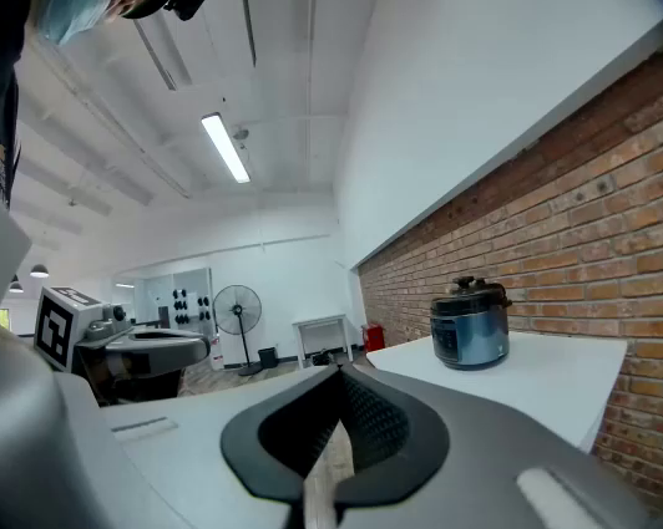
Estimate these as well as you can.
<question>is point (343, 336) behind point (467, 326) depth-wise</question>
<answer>yes</answer>
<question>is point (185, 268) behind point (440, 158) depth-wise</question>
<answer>yes</answer>
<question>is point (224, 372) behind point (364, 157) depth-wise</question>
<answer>yes</answer>
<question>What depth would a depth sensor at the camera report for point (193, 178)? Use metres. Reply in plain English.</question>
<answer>2.81 meters or so.</answer>
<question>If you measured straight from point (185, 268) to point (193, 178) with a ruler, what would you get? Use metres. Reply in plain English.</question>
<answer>Close to 1.62 meters.</answer>
